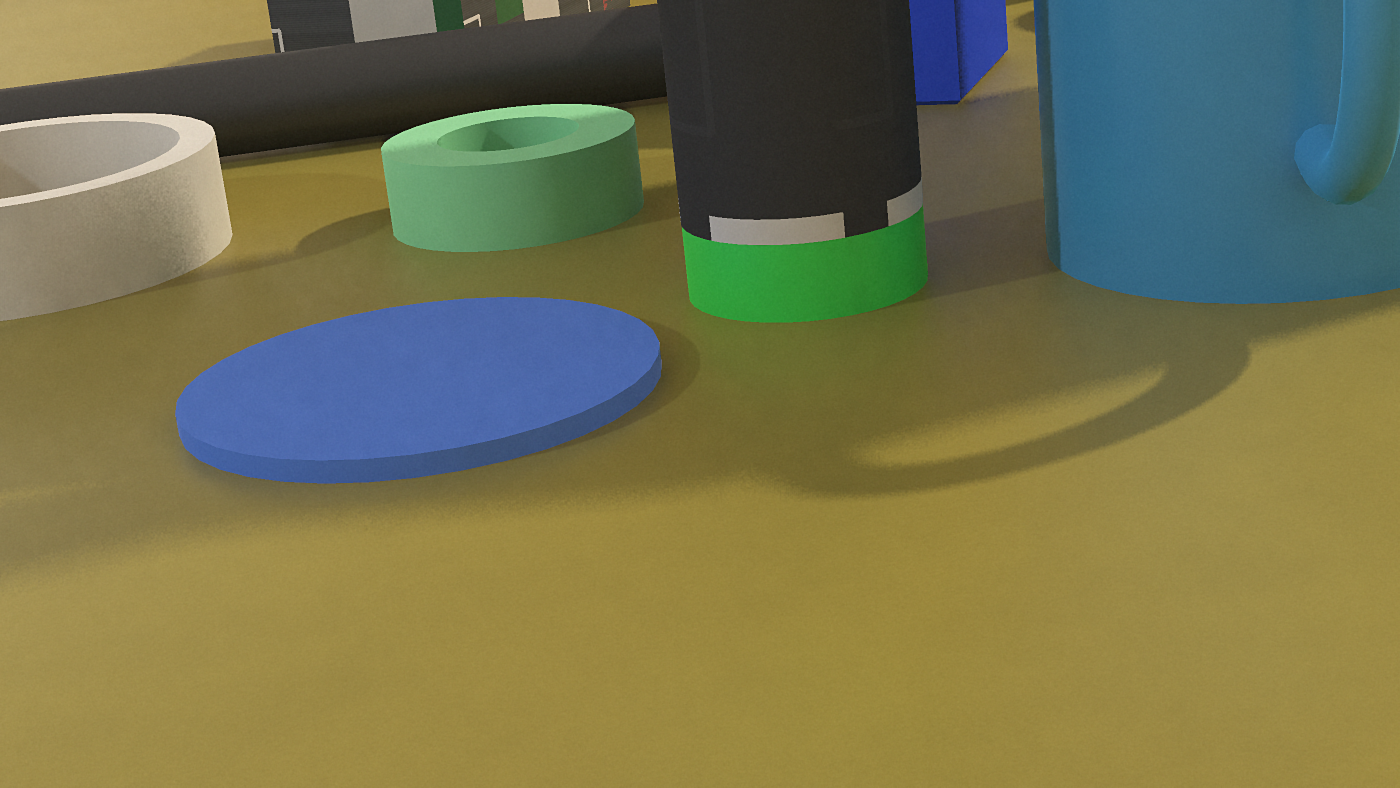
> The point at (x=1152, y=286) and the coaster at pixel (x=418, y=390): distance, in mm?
133
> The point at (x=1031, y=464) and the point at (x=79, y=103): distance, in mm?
331
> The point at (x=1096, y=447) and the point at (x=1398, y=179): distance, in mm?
92
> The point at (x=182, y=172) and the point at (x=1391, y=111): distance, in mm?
261
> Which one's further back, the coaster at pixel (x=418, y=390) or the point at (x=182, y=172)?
point at (x=182, y=172)
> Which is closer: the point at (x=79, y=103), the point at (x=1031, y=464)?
point at (x=1031, y=464)
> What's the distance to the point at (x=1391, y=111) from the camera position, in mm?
363
